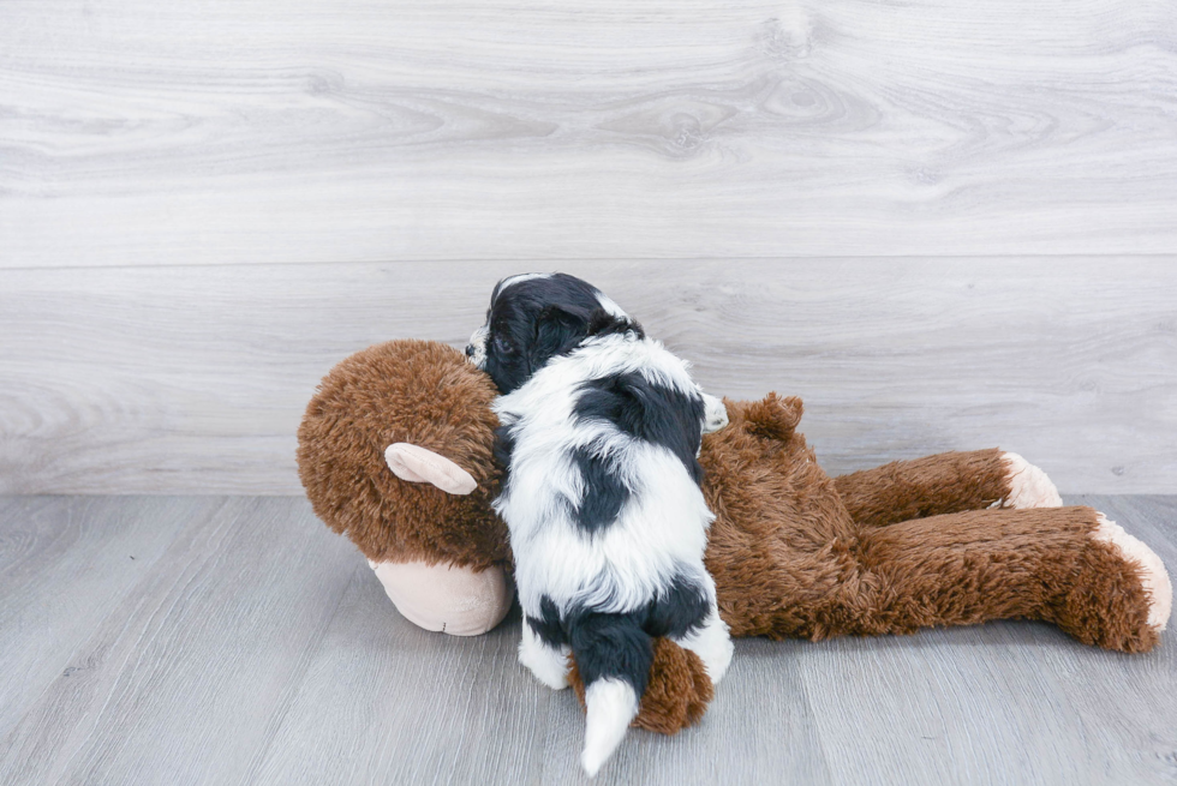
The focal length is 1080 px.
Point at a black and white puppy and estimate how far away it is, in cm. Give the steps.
Location: (599, 493)
Edge pixels: (563, 274), (621, 738)
Span in the image = √((621 − 563)² + (738 − 274)²) = 468 px
Real span ≈ 24.1 cm
Distance from the camera = focal length × real span / span in the image = 1080 × 24.1 / 468 = 55.6 cm
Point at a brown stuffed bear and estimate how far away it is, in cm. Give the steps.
Location: (760, 527)
Edge pixels: (298, 461), (1169, 587)
Span in the image = √((1169 − 298)² + (587 − 461)²) = 880 px
Real span ≈ 49.8 cm
Distance from the camera = focal length × real span / span in the image = 1080 × 49.8 / 880 = 61.1 cm
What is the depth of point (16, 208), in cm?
74.7
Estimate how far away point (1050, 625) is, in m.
0.630
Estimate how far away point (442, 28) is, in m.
0.688
